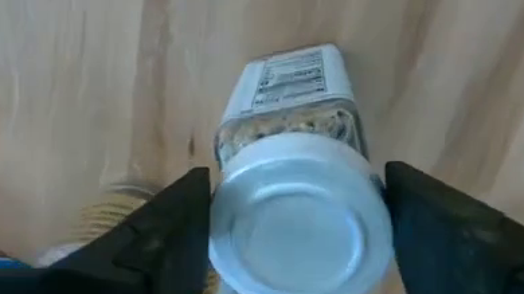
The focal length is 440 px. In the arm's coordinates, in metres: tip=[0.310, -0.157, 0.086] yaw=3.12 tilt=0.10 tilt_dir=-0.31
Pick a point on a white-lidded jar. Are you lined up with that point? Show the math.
White-lidded jar: pixel (300, 222)
Where the gripper would land: (294, 181)
Gap right in the image ≈ 0.001 m
Gap up in the image ≈ 0.000 m
Image right, in the arm's axes = (cos(yaw), sin(yaw)) = (cos(3.12), sin(3.12)) = (-1.000, 0.022)
Image up, in the arm's axes = (-sin(yaw), cos(yaw)) = (-0.022, -1.000)
Move = gap right × image right + gap up × image up = 0.001 × (-1.000, 0.022) + 0.000 × (-0.022, -1.000) = (-0.001, 0.000) m
New position = tip + move = (0.310, -0.157) + (-0.001, 0.000) = (0.309, -0.157) m
Length of the move = √((-0.001)² + 0.000²) = 0.001 m
Lined up (within 0.02 m)? 0.001 < 0.02, so yes
